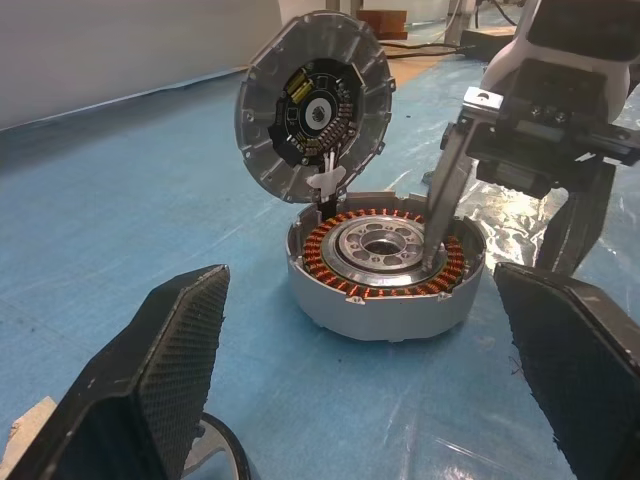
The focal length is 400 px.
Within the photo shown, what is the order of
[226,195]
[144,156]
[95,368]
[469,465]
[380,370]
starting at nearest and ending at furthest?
[95,368]
[469,465]
[380,370]
[226,195]
[144,156]

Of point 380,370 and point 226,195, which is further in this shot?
point 226,195

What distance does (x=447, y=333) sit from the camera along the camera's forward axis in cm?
19.5

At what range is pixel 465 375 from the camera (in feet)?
0.571

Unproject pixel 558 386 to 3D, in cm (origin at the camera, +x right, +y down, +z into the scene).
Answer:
(4.5, 2.8, 7.5)

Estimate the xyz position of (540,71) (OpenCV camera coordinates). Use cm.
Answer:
(8.6, -6.9, 15.5)

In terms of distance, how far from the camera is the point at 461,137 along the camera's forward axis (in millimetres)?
170

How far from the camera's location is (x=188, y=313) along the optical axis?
0.247 ft

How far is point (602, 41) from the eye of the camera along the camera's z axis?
5.56 inches

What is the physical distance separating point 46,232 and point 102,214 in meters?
0.040

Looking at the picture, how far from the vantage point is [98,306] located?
21.8 centimetres

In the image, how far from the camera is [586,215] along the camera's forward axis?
0.521ft

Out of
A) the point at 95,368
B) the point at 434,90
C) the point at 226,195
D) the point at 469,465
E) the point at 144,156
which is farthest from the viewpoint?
the point at 434,90

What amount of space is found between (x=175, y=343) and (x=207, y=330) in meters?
0.017

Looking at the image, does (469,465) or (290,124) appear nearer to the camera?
(469,465)

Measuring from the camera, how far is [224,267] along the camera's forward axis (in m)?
0.100

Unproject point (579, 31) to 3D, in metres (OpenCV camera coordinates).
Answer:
(0.092, -0.077, 0.140)

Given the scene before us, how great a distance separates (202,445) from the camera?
145 mm

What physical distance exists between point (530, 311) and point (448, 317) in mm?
95

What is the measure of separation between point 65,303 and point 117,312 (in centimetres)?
3.6

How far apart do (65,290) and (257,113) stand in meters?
0.165

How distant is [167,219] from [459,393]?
0.751 ft
